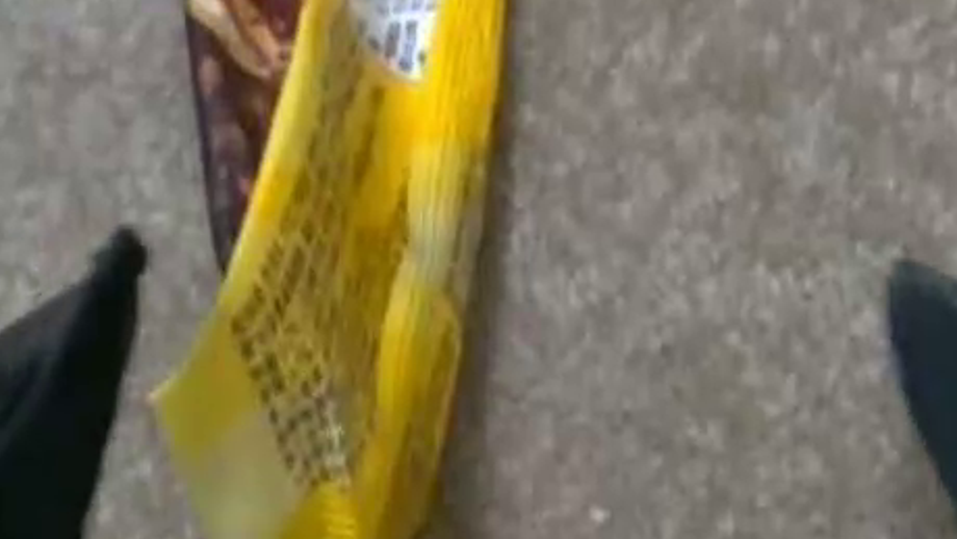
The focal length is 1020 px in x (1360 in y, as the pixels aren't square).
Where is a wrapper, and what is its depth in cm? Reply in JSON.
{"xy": [338, 144], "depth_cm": 14.2}
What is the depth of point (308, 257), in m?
0.127
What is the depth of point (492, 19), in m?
0.177
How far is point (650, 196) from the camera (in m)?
0.170
